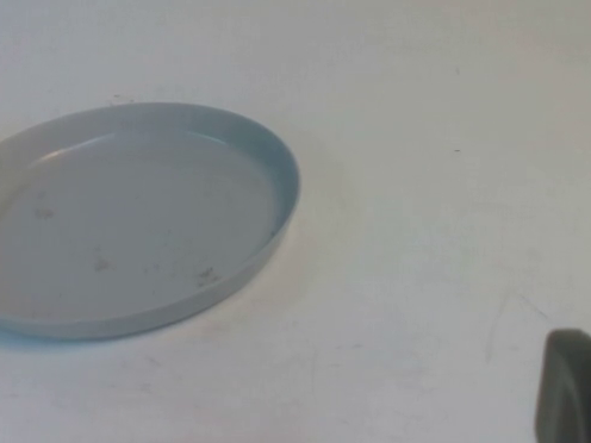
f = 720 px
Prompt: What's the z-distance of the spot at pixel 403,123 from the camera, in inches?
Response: I'd say 17.0 inches.

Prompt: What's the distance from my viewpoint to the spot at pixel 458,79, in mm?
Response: The depth is 468 millimeters.

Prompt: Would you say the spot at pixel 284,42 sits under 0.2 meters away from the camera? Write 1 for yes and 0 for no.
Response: 0

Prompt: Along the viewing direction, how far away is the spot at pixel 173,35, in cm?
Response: About 54.2 centimeters.

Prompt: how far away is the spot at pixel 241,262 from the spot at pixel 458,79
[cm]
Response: Close to 21.7 centimeters.

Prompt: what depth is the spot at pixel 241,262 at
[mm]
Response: Somewhere near 335 millimeters.

